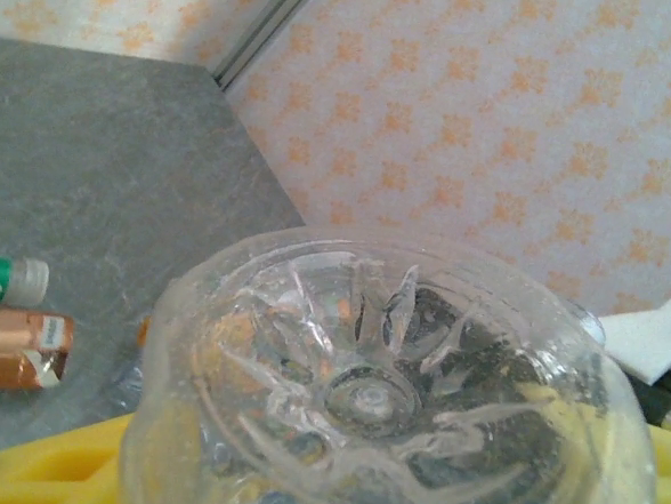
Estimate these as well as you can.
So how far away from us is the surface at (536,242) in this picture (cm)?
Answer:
66.0 centimetres
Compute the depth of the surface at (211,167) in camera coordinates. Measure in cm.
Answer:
67.1 centimetres
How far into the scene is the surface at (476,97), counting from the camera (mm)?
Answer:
648 millimetres
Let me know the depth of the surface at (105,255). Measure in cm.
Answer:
47.9 centimetres
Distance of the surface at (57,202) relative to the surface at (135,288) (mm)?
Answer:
119 millimetres
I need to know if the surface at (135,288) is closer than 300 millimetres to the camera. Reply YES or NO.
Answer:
NO
